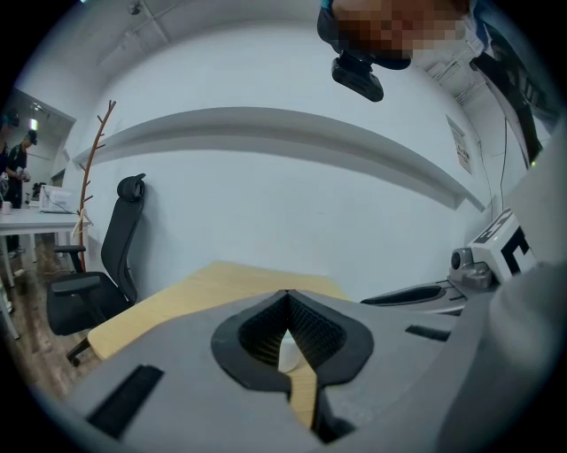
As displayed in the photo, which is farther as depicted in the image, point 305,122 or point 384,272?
point 384,272

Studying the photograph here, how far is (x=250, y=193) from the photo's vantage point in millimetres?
659

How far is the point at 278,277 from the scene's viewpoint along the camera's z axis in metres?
0.576

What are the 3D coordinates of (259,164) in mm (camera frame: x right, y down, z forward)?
(-133, -322, 661)

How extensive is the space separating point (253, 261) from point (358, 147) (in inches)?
34.94

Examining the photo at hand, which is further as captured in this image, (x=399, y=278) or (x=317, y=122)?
(x=399, y=278)

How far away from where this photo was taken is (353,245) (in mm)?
680

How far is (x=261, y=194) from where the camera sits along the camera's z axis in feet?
2.169

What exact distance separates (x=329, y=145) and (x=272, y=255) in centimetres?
68.5

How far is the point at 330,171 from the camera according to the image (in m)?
0.676

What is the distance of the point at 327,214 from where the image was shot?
2.212 feet

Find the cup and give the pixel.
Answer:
[288, 354]

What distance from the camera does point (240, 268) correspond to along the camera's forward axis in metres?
0.598

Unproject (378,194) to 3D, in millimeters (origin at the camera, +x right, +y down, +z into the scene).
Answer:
(558, -184, 687)

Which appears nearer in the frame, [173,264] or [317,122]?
[317,122]

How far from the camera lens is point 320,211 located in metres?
0.673

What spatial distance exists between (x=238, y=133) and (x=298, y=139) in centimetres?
34.1

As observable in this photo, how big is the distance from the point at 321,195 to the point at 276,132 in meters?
0.439
